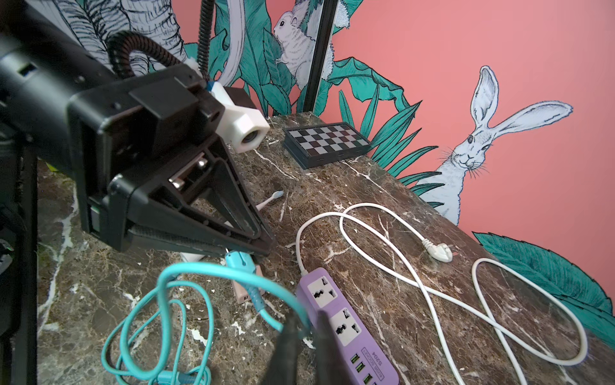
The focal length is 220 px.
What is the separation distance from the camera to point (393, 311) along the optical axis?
34.6 centimetres

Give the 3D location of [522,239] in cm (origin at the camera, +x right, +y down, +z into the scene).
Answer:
(48.5, 8.5, 47.8)

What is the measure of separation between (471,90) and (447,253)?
34.0cm

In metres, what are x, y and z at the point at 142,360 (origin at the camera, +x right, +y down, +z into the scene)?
(-0.180, 0.167, 0.238)

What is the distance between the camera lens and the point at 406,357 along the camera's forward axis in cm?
30.3

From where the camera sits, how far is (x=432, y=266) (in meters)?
0.428

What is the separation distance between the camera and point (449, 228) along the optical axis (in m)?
0.523

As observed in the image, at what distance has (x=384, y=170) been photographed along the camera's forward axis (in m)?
0.638

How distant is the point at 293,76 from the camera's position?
736mm

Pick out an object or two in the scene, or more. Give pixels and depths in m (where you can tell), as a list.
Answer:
- desk (99,267): 0.292 m
- cable (199,268)

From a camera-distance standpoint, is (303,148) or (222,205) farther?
(303,148)

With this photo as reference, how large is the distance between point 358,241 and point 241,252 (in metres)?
0.328

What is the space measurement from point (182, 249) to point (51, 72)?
97 millimetres

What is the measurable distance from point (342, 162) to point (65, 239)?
56.8 cm

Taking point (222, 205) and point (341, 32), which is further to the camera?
point (341, 32)

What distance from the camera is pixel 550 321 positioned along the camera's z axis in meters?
0.401

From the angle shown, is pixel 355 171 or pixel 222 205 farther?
pixel 355 171

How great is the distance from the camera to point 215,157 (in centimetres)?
14.0
